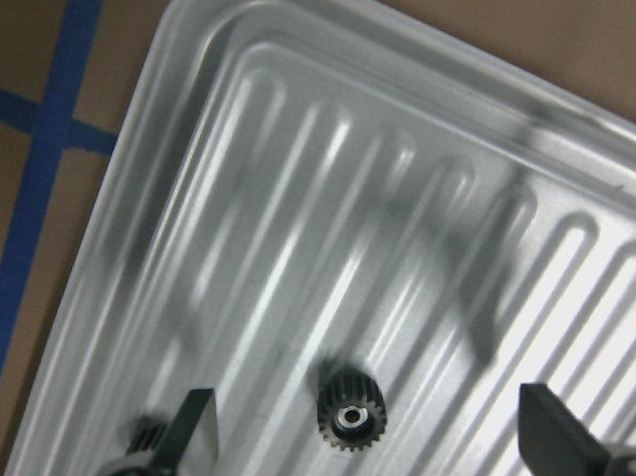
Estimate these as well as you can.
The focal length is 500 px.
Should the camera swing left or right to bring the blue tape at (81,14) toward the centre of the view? left
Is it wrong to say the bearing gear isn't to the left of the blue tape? no
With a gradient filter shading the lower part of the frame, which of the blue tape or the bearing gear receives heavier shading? the bearing gear
